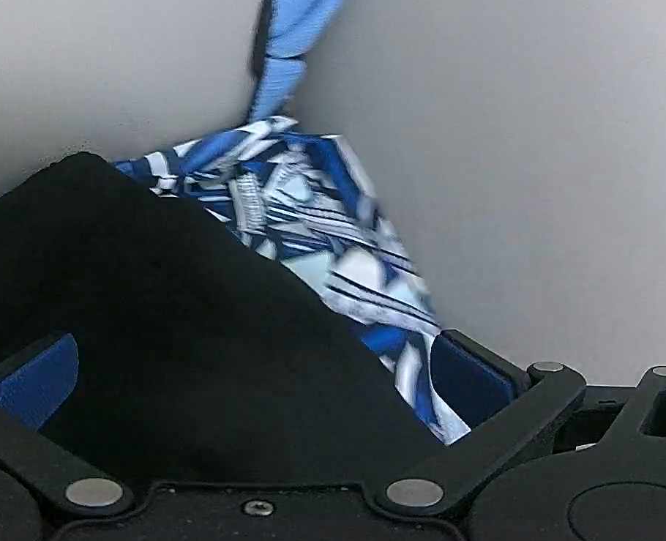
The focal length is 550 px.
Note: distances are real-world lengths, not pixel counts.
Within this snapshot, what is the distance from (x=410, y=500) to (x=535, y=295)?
0.222 m

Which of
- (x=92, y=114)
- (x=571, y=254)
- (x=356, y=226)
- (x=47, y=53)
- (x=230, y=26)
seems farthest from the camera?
(x=356, y=226)

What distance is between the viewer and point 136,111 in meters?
0.205

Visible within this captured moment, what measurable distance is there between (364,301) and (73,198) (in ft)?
0.488

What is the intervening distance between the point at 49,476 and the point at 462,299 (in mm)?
247

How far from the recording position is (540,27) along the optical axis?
0.232m

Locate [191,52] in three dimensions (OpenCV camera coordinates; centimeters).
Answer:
(-5.9, -9.3, 21.3)

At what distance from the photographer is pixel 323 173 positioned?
27.8 cm

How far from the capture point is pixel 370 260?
0.280 metres

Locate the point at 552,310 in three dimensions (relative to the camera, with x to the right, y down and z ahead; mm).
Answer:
(113, 23, 263)

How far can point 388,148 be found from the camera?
279 millimetres

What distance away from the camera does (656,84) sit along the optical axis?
218mm

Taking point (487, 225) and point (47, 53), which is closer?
point (47, 53)

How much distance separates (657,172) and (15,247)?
0.900 ft

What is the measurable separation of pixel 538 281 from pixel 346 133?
0.419ft

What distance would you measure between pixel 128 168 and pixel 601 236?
22.1 cm

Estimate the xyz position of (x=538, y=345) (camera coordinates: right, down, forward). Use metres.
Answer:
(0.108, 0.041, 0.271)

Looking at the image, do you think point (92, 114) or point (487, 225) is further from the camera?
point (487, 225)

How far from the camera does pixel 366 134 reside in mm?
281

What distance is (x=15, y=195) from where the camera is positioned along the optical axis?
0.170 metres

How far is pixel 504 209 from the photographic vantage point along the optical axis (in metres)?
0.261

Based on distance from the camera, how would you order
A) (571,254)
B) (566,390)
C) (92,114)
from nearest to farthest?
1. (566,390)
2. (92,114)
3. (571,254)

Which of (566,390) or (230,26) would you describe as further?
(230,26)
